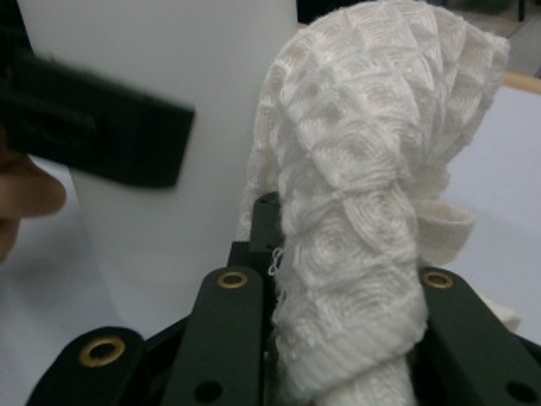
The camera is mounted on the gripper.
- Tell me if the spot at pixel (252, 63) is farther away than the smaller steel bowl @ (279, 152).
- I can't spot any smaller steel bowl.
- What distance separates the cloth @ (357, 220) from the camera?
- Around 6.2 centimeters
